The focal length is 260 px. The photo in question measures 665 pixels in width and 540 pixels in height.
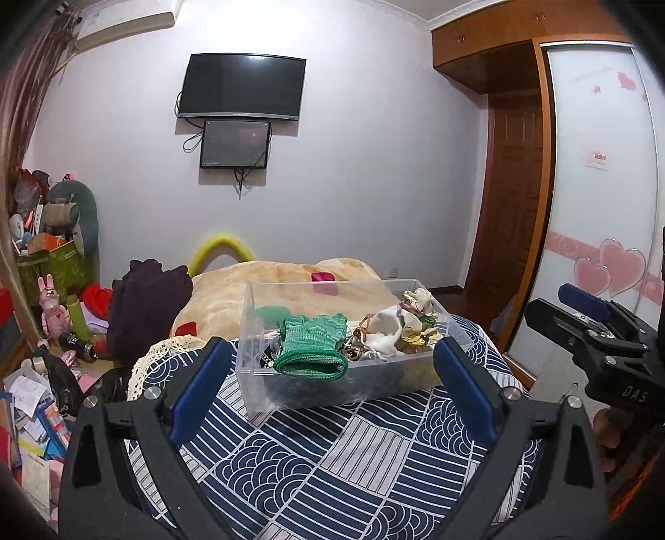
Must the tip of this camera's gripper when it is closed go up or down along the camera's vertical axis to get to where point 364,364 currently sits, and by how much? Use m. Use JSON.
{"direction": "down", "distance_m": 0.053}

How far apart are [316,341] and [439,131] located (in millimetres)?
2072

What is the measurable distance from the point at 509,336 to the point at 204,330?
148.1 cm

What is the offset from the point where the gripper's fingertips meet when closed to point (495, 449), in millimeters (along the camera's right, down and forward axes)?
(44, 14, -85)

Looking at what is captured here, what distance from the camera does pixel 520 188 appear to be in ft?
5.14

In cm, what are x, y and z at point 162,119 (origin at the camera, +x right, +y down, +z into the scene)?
(-99.8, -87.8, 105.8)

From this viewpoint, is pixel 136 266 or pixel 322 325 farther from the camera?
pixel 136 266

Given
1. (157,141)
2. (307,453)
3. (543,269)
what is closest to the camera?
(307,453)

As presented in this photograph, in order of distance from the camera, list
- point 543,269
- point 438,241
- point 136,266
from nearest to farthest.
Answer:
point 136,266, point 543,269, point 438,241

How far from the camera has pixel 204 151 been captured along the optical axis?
3.864ft

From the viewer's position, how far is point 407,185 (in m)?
1.76

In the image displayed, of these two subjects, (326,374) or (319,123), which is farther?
(319,123)

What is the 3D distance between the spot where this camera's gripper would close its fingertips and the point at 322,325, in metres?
0.12

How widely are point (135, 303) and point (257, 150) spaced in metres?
1.06

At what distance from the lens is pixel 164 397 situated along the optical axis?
0.210 feet

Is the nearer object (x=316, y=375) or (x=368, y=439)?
(x=316, y=375)

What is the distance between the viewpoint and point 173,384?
0.07 meters

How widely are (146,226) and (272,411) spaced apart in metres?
1.53

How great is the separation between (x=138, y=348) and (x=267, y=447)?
1.807ft

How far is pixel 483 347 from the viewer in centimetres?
33.4

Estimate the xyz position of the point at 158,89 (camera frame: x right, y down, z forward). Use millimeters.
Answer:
(-1042, -1069, 966)

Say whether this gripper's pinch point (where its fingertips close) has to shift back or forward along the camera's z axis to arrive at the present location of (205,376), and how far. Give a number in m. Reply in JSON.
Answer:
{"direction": "back", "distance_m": 0.047}

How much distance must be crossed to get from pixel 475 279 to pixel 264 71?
2.33 m

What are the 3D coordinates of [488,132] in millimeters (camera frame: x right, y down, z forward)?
(1431, -1248, 1781)

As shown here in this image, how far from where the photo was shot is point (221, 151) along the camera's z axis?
1214 mm

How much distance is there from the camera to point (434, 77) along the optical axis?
4.990 ft

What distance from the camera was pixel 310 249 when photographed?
1.69 m
